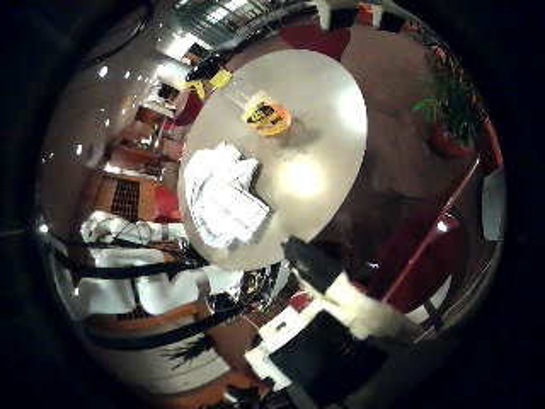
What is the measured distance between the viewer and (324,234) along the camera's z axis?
35.94 inches

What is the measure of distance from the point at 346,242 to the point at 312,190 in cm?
80.6

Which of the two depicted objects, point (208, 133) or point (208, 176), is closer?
point (208, 176)

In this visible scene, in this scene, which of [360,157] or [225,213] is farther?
[225,213]

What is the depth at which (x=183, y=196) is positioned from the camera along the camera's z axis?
0.606 m

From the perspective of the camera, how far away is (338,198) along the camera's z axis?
208mm

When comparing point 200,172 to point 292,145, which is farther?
point 200,172

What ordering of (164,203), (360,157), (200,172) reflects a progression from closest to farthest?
(360,157) → (200,172) → (164,203)

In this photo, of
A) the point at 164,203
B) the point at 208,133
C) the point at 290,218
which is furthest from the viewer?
the point at 164,203

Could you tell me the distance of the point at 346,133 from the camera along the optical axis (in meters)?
0.206

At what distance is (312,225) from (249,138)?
0.298 metres

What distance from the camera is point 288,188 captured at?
0.267m

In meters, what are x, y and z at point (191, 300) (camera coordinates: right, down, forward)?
(-0.223, 0.281, 0.267)

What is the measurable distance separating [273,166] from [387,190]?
0.891 meters

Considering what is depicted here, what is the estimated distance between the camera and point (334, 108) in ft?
0.723

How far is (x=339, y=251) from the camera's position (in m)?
0.832

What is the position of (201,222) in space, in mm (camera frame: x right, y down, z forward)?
(-187, 56, 323)

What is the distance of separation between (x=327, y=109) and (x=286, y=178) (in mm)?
181

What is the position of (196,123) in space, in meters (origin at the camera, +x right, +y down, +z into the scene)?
(-0.468, -0.497, 0.665)

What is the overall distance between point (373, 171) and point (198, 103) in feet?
6.674

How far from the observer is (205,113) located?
0.609 meters

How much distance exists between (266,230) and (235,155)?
0.217 metres

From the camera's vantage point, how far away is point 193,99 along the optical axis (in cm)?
117.4
